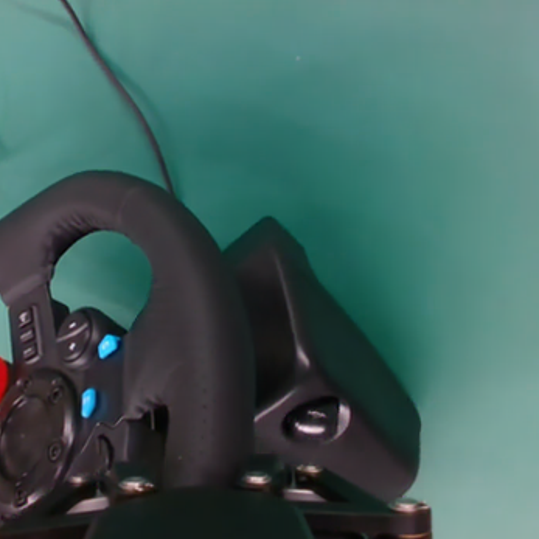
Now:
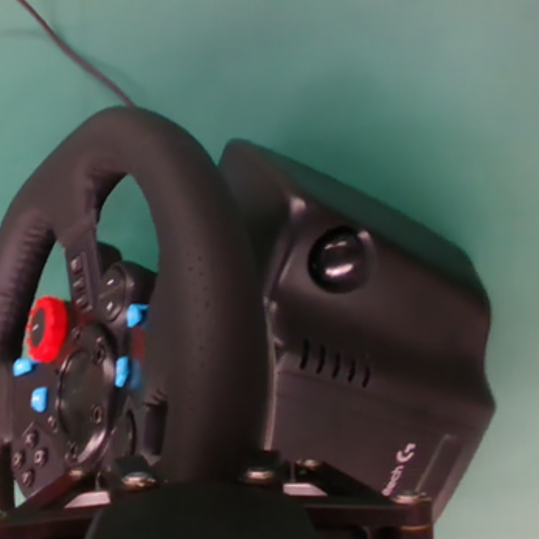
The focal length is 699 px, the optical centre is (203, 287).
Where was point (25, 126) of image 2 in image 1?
[80, 159]
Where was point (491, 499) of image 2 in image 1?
out of view
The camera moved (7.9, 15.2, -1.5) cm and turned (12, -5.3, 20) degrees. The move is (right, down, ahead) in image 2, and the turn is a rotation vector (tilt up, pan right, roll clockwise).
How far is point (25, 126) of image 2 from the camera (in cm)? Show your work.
Match in image 1: (80, 159)
Lens distortion: small
Without the rotation = (80, 159) rotated by (-12, 5.3, -20) degrees = (135, 342)
Parallax in y = 342 - 126 = 216 px
Pixels from centre = 342 - 287 = 55 px
Depth = (focal length * move down - pixels from centre * move ahead) / parallax = (699 * 15.2 - 55 * (-1.5)) / 216 = (10624.8 - (-82.5)) / 216 = 10707.3 / 216 = 49.6 cm
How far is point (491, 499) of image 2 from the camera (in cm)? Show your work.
Match in image 1: out of view, so can't triangulate
Depth ≈ 46.8 cm
